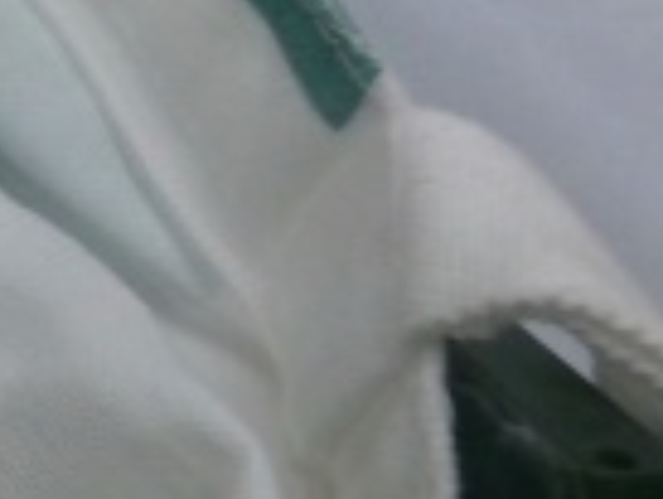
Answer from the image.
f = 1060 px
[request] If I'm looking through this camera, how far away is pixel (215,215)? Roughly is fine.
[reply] 0.11 meters.
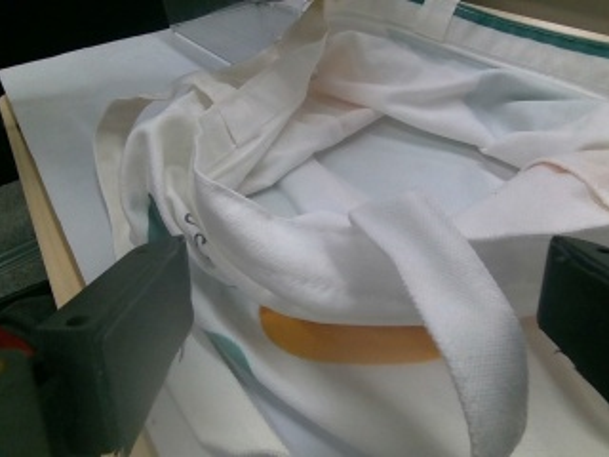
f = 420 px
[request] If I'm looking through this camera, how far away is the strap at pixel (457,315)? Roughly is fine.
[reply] 0.09 meters.
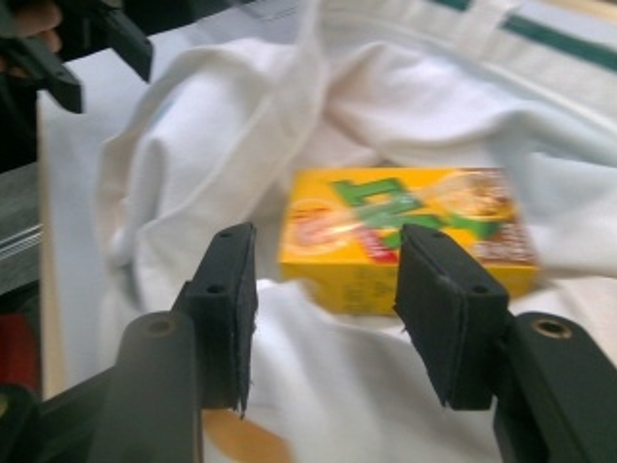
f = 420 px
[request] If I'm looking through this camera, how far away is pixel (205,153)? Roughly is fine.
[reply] 0.22 meters.
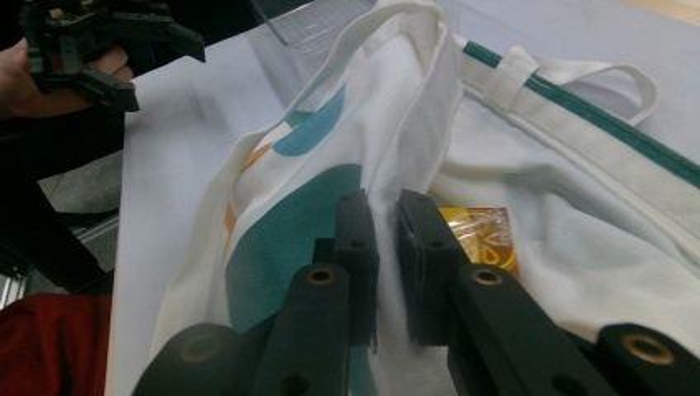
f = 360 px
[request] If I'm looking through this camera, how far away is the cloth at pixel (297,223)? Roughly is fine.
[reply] 0.15 meters.
